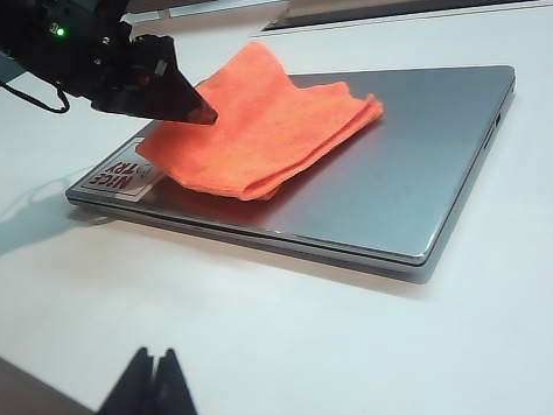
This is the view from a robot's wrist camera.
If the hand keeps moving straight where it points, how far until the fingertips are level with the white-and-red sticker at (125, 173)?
34.2 cm

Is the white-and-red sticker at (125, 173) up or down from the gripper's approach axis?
down

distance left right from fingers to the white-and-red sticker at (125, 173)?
7.3 cm left

